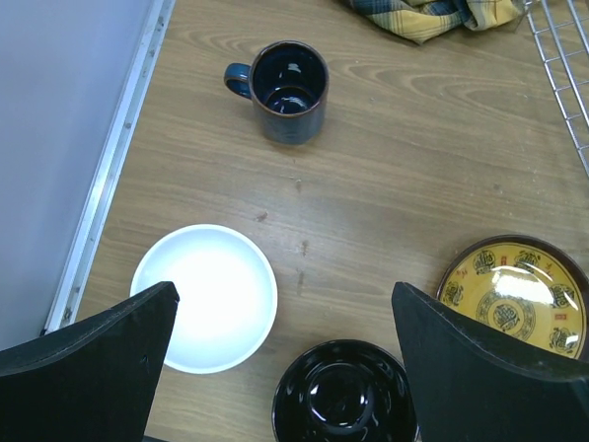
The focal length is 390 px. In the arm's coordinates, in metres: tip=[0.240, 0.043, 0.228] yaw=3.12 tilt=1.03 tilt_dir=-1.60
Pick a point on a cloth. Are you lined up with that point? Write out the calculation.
Cloth: at (418, 20)
Where the gripper would land if it went straight down: (289, 296)
Gap right in the picture ≈ 0.123 m
Gap up in the picture ≈ 0.263 m
Picture right, in the arm's axes = (cos(yaw), sin(yaw)) = (cos(3.12), sin(3.12)) = (-1.000, 0.022)
Picture up, in the arm's axes = (-sin(yaw), cos(yaw)) = (-0.022, -1.000)
Move = gap right · picture right + gap up · picture up = 0.123 · (-1.000, 0.022) + 0.263 · (-0.022, -1.000) = (-0.129, -0.260) m
New position = tip + move = (0.240, 0.043) + (-0.129, -0.260) = (0.111, -0.217) m
Distance to move = √((-0.129)² + (-0.260)²) = 0.290 m
Lined up (within 0.02 m)? 0.290 ≥ 0.02, so no
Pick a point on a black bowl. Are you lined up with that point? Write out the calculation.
Black bowl: at (343, 414)
Where the gripper would land if it went straight down: (289, 296)
Gap right in the picture ≈ 0.047 m
Gap up in the picture ≈ -0.102 m
Picture right, in the arm's axes = (cos(yaw), sin(yaw)) = (cos(3.12), sin(3.12)) = (-1.000, 0.022)
Picture up, in the arm's axes = (-sin(yaw), cos(yaw)) = (-0.022, -1.000)
Move = gap right · picture right + gap up · picture up = 0.047 · (-1.000, 0.022) + (-0.102) · (-0.022, -1.000) = (-0.045, 0.103) m
New position = tip + move = (0.240, 0.043) + (-0.045, 0.103) = (0.195, 0.146) m
Distance to move = √((-0.045)² + 0.103²) = 0.112 m
Lined up (within 0.02 m)? 0.112 ≥ 0.02, so no
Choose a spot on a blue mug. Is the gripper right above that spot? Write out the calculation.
Blue mug: at (284, 83)
Where the gripper would land if it went straight down: (289, 296)
Gap right in the picture ≈ -0.005 m
Gap up in the picture ≈ 0.193 m
Picture right, in the arm's axes = (cos(yaw), sin(yaw)) = (cos(3.12), sin(3.12)) = (-1.000, 0.022)
Picture up, in the arm's axes = (-sin(yaw), cos(yaw)) = (-0.022, -1.000)
Move = gap right · picture right + gap up · picture up = -0.005 · (-1.000, 0.022) + 0.193 · (-0.022, -1.000) = (0.001, -0.193) m
New position = tip + move = (0.240, 0.043) + (0.001, -0.193) = (0.241, -0.150) m
Distance to move = √(0.001² + (-0.193)²) = 0.193 m
Lined up (within 0.02 m)? 0.193 ≥ 0.02, so no
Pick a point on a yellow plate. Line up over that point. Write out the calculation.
Yellow plate: at (515, 283)
Where the gripper would land if it went straight down: (289, 296)
Gap right in the picture ≈ 0.212 m
Gap up in the picture ≈ 0.012 m
Picture right, in the arm's axes = (cos(yaw), sin(yaw)) = (cos(3.12), sin(3.12)) = (-1.000, 0.022)
Picture up, in the arm's axes = (-sin(yaw), cos(yaw)) = (-0.022, -1.000)
Move = gap right · picture right + gap up · picture up = 0.212 · (-1.000, 0.022) + 0.012 · (-0.022, -1.000) = (-0.212, -0.007) m
New position = tip + move = (0.240, 0.043) + (-0.212, -0.007) = (0.028, 0.036) m
Distance to move = √((-0.212)² + (-0.007)²) = 0.212 m
Lined up already (within 0.02 m)? 0.212 ≥ 0.02, so no
